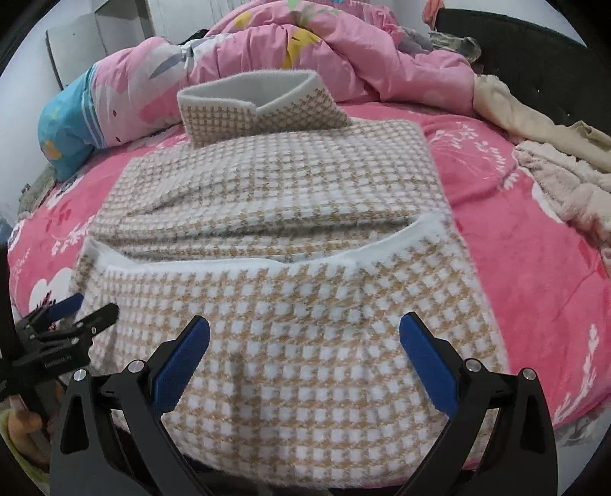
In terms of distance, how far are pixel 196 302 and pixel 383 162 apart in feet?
0.656

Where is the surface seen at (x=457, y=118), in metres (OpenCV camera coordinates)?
(0.304, -0.264, 0.334)

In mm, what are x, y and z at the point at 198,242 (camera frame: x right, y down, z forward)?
(-87, -8, 180)

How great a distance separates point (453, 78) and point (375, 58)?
17.6 cm

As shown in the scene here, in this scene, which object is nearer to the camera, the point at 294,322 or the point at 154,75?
the point at 294,322

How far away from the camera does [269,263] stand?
0.157 metres

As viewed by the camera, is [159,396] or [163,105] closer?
[159,396]

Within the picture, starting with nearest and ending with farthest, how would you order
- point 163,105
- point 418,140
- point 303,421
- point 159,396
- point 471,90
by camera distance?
point 159,396
point 303,421
point 418,140
point 471,90
point 163,105

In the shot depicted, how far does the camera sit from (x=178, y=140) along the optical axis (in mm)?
400

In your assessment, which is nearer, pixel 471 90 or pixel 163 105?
pixel 471 90

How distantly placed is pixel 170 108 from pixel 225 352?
1.744 feet

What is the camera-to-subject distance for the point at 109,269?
183 millimetres

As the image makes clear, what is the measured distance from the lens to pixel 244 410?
0.112m

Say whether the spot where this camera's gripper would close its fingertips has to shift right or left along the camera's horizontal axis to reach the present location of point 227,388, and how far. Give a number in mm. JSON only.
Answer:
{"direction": "left", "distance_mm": 47}

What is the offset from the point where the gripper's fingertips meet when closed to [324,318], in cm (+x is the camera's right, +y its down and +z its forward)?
(1.2, 0.5, 1.6)

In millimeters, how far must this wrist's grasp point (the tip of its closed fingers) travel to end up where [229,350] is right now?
52

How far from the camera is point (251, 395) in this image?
0.382 feet

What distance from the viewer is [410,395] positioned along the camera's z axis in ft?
0.375

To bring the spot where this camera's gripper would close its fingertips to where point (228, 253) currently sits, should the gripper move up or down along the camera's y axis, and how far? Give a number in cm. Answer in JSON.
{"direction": "up", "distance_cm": 3.6}

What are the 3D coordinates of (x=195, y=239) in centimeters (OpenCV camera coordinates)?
(-9.0, -1.0, 18.2)

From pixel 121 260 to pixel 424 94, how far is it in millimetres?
556

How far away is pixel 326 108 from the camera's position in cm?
24.7

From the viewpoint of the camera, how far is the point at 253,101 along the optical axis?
9.76 inches

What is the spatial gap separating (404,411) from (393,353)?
40 millimetres

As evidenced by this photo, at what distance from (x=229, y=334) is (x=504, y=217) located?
0.301m

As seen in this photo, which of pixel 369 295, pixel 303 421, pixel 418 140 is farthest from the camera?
pixel 418 140

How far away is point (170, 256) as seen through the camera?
0.185 m
